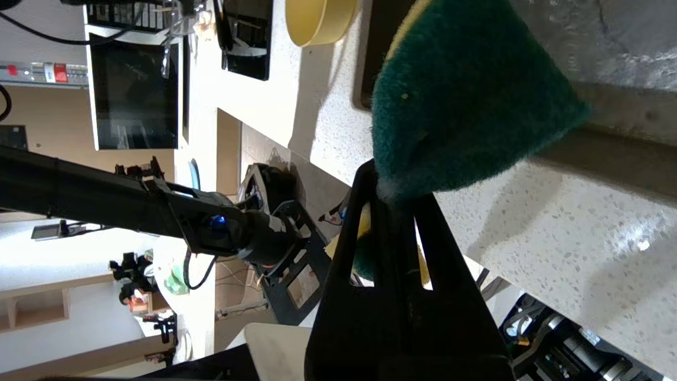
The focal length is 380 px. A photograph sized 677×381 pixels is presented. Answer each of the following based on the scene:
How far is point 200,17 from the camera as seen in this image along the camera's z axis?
1.037 meters

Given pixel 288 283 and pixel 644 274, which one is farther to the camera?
pixel 288 283

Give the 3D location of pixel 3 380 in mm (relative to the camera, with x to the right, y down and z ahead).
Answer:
(-2536, 1440, 2946)

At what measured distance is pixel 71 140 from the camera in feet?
9.351

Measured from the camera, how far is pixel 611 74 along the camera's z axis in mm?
405

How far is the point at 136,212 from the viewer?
19.99 inches

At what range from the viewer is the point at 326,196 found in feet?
7.488

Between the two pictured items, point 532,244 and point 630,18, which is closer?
point 532,244

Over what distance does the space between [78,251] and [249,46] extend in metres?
2.899

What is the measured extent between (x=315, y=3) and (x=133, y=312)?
16.794ft

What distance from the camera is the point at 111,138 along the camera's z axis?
4.205ft

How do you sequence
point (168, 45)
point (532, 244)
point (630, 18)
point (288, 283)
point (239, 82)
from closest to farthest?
point (532, 244), point (630, 18), point (288, 283), point (239, 82), point (168, 45)

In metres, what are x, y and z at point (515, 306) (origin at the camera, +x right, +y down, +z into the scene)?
(0.473, 0.309, 0.982)

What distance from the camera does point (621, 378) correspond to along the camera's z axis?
0.816 meters

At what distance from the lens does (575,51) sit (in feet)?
1.440

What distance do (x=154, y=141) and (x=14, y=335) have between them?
431.4 centimetres

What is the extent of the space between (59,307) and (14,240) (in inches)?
88.58
